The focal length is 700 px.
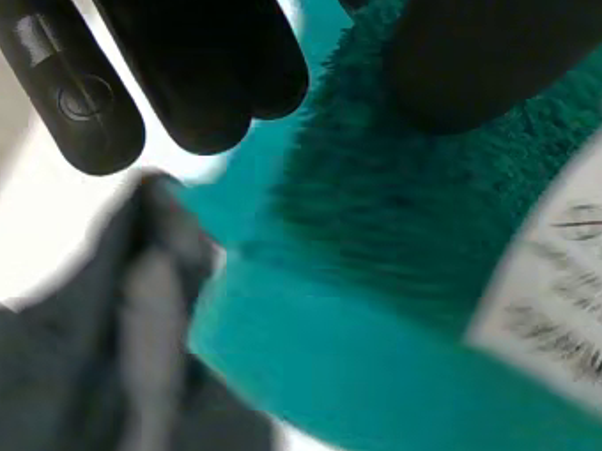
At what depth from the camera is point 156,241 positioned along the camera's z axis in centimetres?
33.2

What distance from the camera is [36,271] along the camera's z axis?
1.664ft

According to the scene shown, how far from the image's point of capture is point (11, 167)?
0.670 metres

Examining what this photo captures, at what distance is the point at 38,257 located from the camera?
20.31 inches

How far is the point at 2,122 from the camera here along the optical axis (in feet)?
2.154

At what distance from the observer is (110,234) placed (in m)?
0.329

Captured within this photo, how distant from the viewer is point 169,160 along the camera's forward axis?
0.409 metres

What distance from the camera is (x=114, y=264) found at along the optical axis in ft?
1.050
